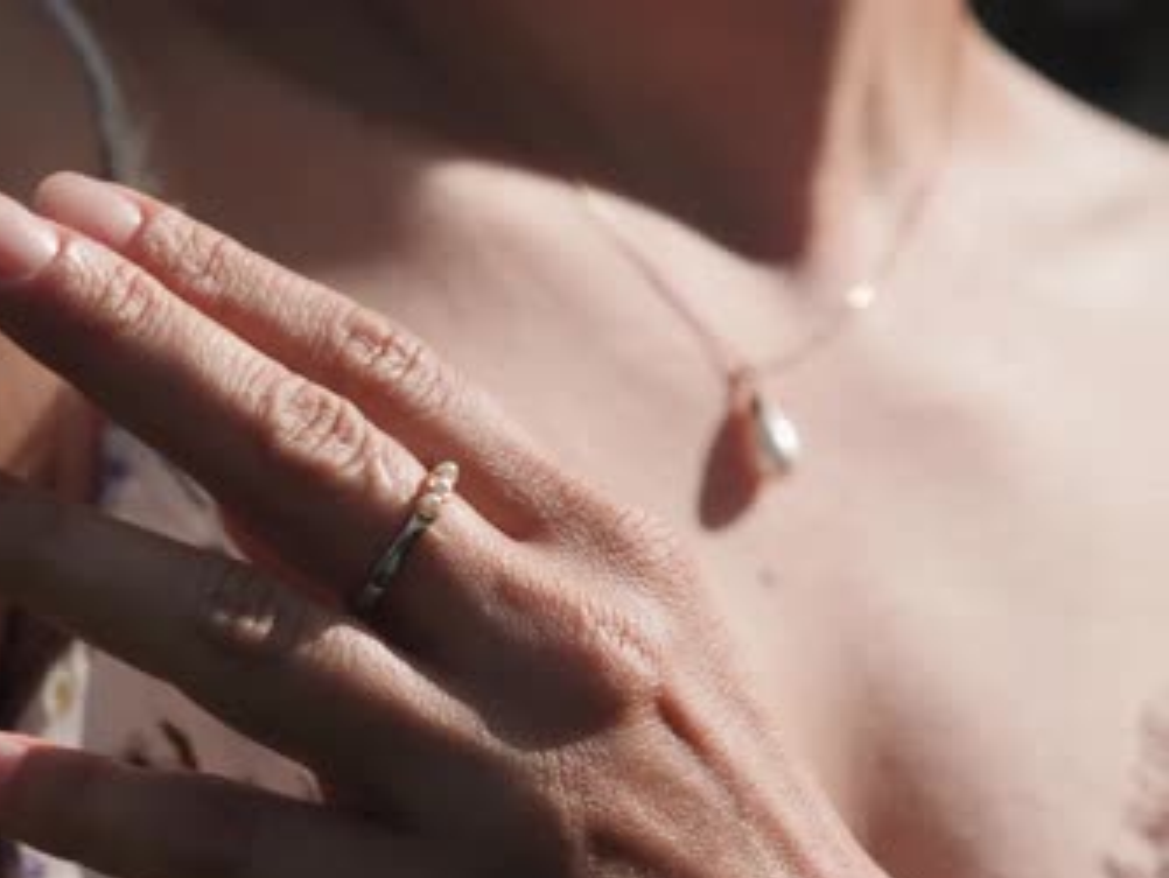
Guess the length of the ring on finger near (407, 536). Use millimeters.
Answer:
20 millimeters
